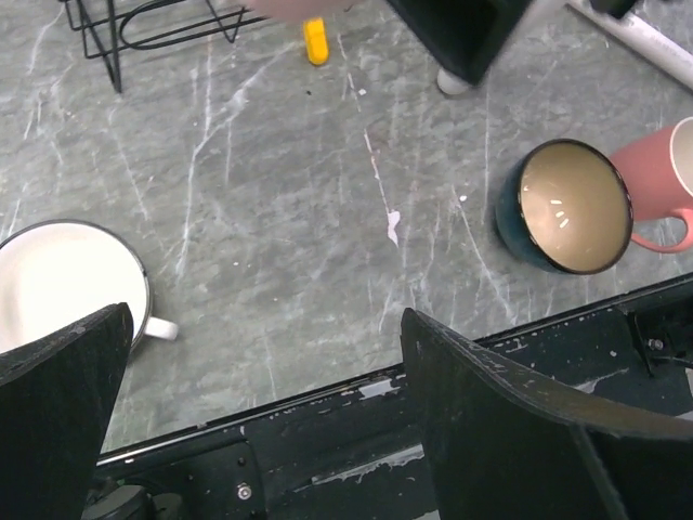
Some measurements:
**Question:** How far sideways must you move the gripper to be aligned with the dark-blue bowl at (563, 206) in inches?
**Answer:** 10.8in to the right

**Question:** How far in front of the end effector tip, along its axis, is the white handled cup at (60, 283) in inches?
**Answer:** 4.8in

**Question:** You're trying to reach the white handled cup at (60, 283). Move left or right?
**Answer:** Left

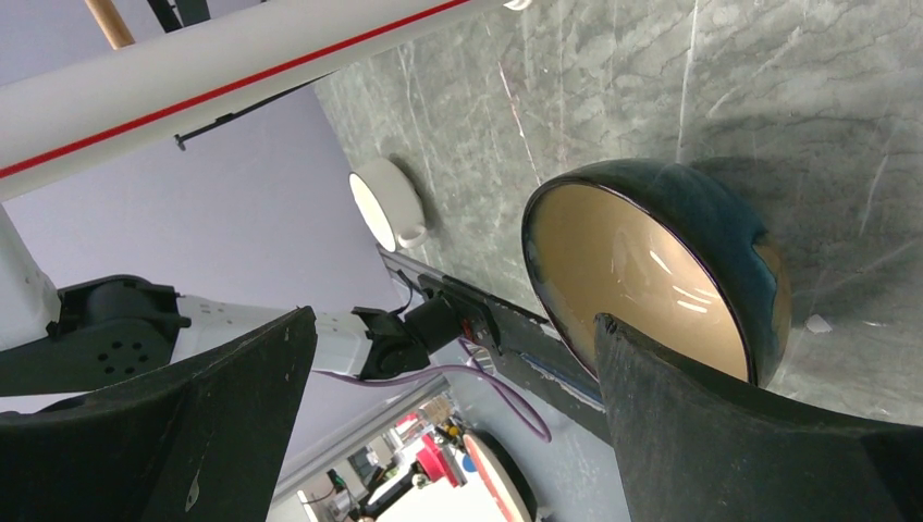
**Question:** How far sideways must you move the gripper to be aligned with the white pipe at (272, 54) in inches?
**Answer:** 2.1in to the left

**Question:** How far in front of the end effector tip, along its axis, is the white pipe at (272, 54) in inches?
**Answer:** 2.1in

